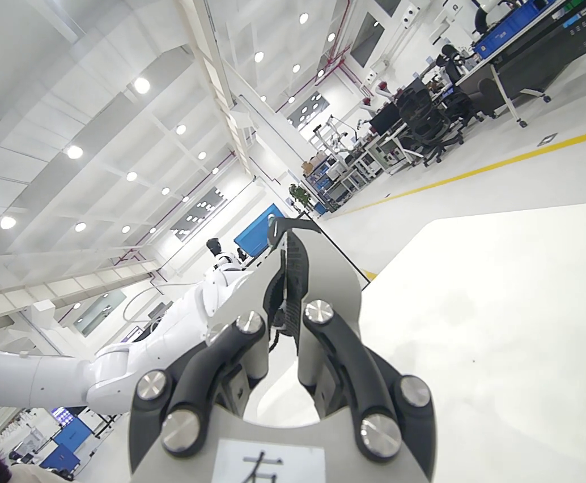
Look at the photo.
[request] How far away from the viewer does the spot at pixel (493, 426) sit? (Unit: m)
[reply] 0.240 m.
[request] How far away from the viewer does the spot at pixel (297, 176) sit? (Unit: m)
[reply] 6.457 m.
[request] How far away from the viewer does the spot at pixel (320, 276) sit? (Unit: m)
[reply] 0.119 m.
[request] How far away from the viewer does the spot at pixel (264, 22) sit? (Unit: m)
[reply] 4.723 m.
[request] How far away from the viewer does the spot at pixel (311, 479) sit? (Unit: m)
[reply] 0.057 m.
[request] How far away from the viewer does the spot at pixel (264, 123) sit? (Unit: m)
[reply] 5.786 m.
